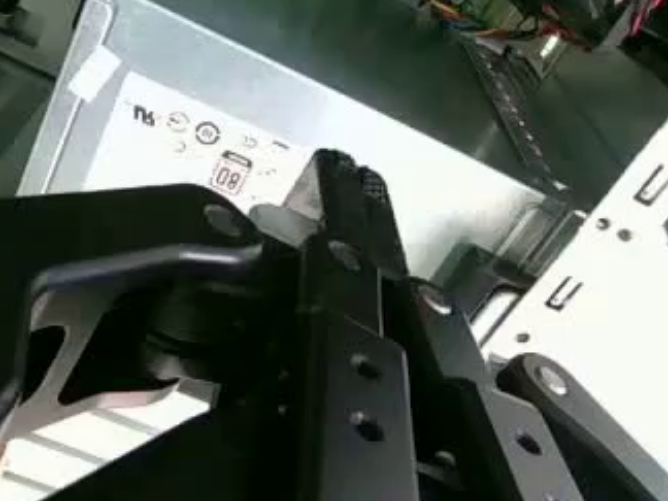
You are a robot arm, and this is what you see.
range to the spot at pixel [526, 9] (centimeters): 24.6
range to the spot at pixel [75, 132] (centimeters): 21.4
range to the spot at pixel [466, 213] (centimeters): 23.0
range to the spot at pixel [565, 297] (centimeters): 22.8
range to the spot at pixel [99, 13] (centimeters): 19.8
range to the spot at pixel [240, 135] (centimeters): 21.6
